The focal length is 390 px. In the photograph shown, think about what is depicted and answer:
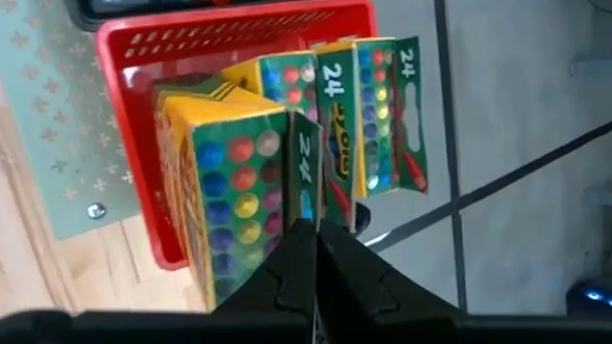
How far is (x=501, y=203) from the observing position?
2.141m

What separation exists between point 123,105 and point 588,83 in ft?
9.760

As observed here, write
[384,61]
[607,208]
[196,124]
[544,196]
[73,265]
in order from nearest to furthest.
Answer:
[196,124] → [384,61] → [73,265] → [544,196] → [607,208]

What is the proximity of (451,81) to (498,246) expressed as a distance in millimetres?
1001

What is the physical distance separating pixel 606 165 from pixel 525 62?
129.3cm

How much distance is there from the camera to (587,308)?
2675 mm

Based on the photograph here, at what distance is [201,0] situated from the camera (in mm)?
218

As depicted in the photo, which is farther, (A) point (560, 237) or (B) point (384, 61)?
(A) point (560, 237)

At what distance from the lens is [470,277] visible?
2.083 metres

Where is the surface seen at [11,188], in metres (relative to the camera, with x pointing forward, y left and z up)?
(0.294, 0.238, -0.013)

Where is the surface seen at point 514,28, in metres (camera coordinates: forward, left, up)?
(1.962, -1.019, 0.706)

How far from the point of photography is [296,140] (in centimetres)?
11.7

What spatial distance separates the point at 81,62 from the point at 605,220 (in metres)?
3.550

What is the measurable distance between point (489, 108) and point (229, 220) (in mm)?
2071

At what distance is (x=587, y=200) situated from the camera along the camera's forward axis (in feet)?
8.910

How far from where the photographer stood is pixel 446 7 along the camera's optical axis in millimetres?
1669

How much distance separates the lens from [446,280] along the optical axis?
197.2cm

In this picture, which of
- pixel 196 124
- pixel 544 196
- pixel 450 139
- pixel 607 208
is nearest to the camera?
pixel 196 124

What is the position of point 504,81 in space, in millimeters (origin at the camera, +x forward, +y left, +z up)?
(1982, -975, 447)

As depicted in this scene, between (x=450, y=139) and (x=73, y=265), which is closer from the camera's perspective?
(x=73, y=265)

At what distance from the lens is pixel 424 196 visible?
177.7cm

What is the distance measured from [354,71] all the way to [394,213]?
1570 mm

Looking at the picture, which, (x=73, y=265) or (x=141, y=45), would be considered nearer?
(x=141, y=45)
